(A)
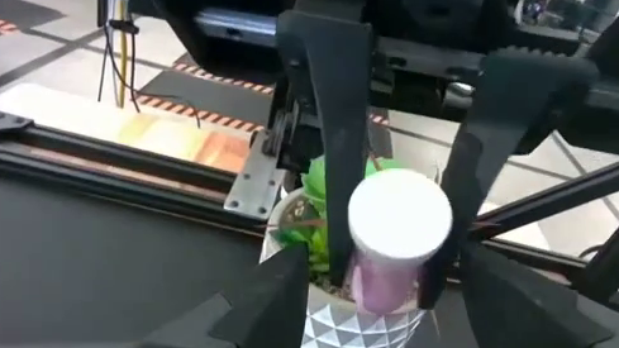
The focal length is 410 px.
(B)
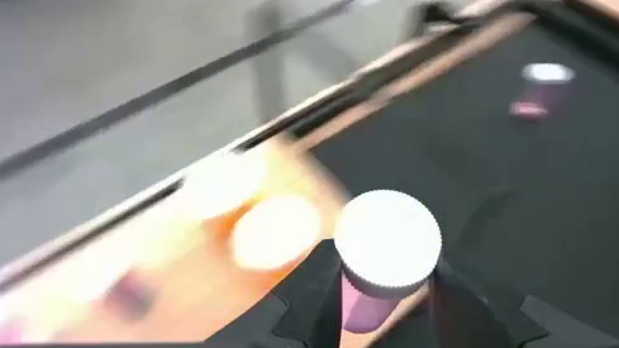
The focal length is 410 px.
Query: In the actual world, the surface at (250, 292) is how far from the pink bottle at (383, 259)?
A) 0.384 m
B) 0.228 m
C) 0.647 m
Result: B)
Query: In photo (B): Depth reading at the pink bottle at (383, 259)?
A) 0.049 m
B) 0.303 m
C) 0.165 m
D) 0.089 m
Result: D)
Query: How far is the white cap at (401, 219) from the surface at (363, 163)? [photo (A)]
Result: 0.023 m
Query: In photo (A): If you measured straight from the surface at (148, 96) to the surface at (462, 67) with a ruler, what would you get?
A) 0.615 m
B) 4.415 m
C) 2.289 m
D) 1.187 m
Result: C)
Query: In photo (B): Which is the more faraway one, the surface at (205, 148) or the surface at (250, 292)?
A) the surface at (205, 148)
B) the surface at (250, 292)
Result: A)
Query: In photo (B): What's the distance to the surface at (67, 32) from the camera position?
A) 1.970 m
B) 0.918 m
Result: A)
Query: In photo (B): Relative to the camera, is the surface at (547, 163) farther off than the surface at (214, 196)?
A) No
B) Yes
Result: B)
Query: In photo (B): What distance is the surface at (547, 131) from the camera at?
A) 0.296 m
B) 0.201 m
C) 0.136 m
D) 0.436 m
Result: D)
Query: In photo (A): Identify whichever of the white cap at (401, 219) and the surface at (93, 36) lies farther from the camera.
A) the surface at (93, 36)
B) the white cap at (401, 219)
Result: A)
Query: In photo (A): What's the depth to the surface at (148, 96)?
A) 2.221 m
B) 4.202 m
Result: A)
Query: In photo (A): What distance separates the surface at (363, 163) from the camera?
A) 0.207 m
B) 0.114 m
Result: B)
